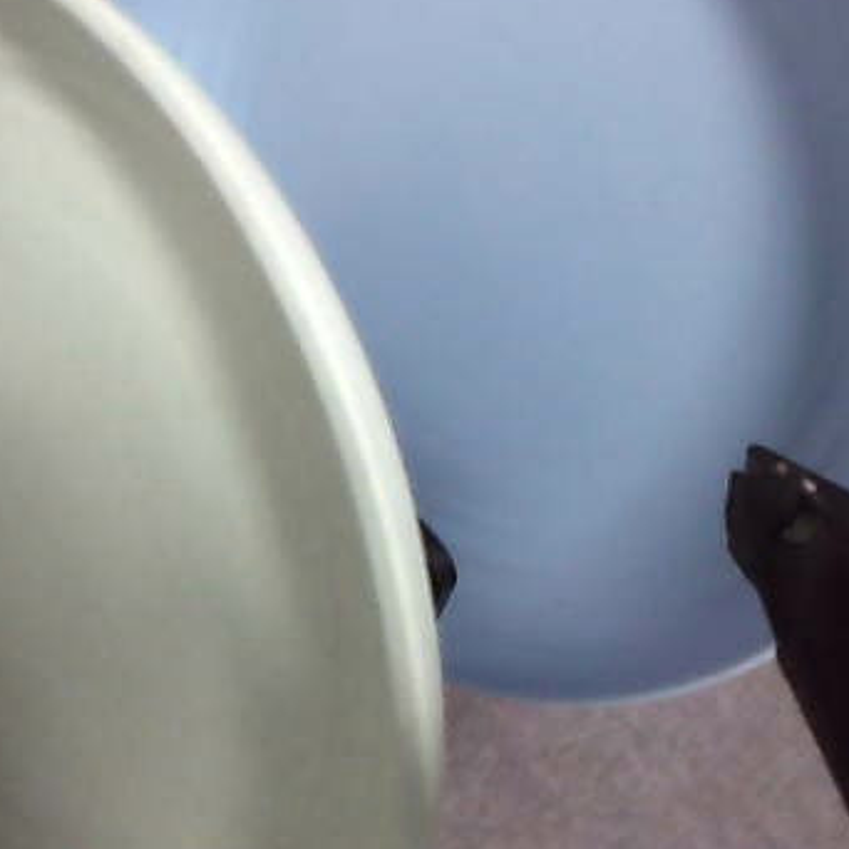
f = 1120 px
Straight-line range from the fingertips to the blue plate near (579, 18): 0.128 metres.
